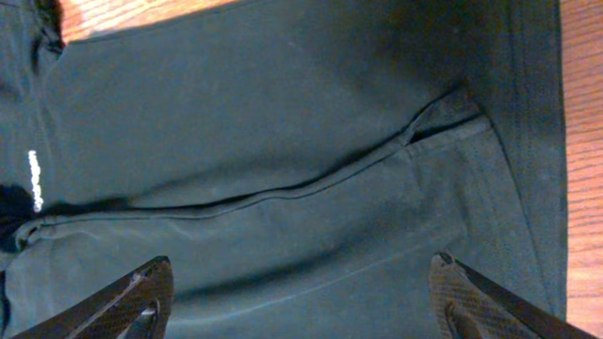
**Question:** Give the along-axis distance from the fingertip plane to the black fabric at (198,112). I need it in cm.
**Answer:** About 16.2 centimeters.

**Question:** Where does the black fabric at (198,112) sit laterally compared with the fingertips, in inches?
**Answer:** Left: 3.1 inches.

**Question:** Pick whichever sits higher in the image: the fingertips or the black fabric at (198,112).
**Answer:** The black fabric at (198,112).

